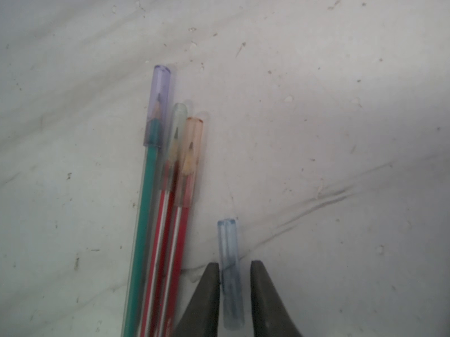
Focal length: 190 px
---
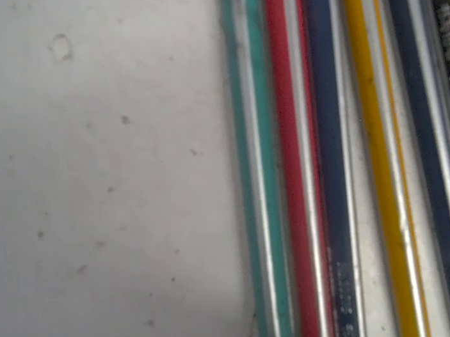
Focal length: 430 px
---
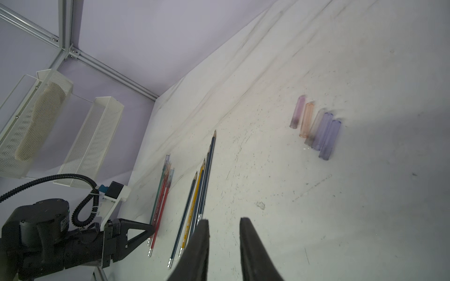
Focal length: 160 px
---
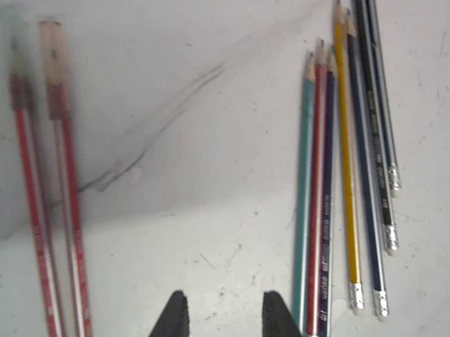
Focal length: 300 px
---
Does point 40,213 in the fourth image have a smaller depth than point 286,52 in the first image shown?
nope

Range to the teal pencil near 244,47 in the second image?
8.6 centimeters

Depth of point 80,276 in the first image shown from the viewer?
12.2 centimeters

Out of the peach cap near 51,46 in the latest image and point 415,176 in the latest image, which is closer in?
the peach cap near 51,46 in the latest image

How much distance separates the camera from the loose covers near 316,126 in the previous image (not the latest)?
21.0 centimeters

